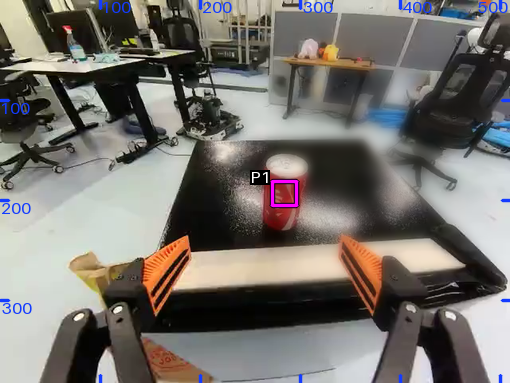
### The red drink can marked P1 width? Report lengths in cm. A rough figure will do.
6 cm.

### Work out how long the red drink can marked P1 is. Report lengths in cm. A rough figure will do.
12 cm.

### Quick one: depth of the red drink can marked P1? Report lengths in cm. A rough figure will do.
25 cm.

